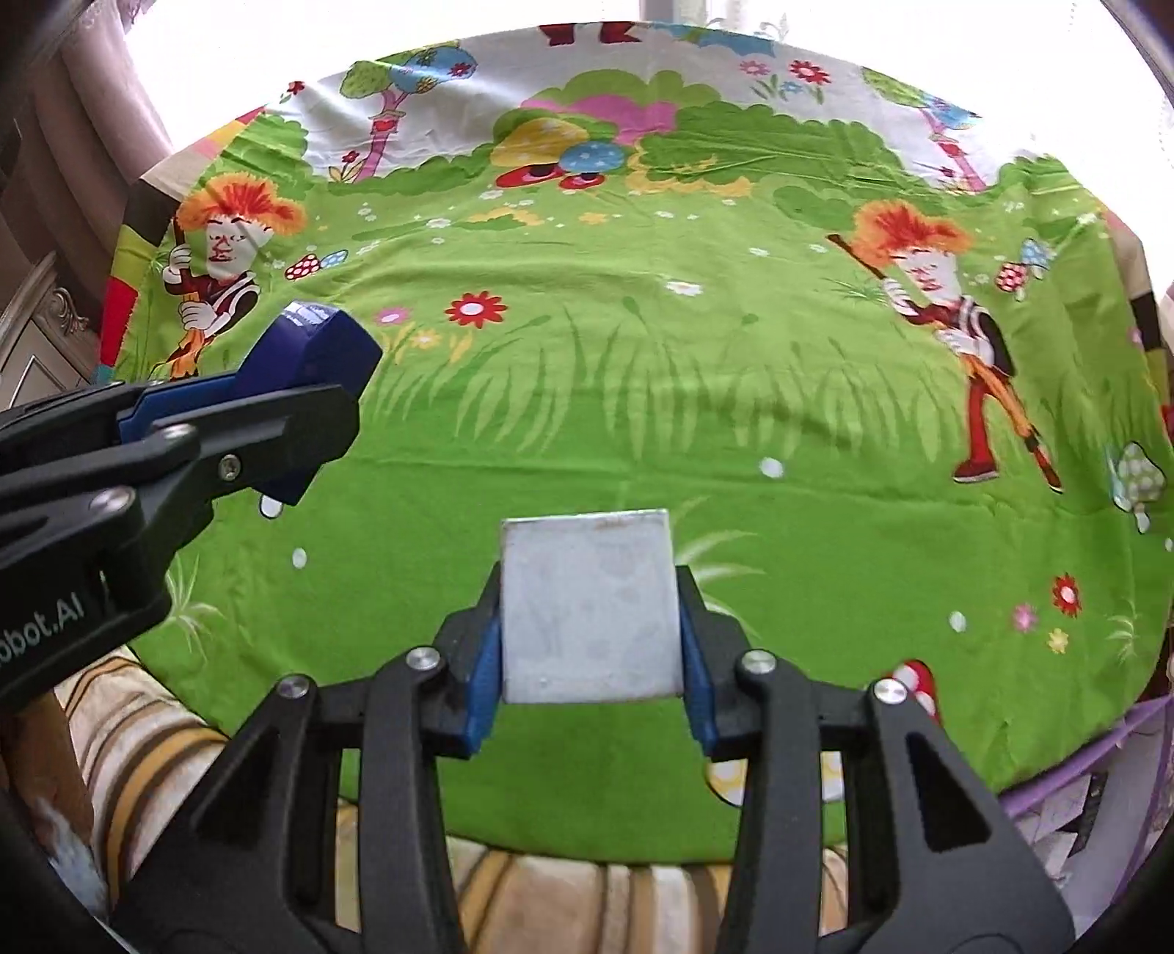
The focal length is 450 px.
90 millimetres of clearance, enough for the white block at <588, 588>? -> yes
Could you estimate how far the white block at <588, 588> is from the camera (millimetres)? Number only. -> 95
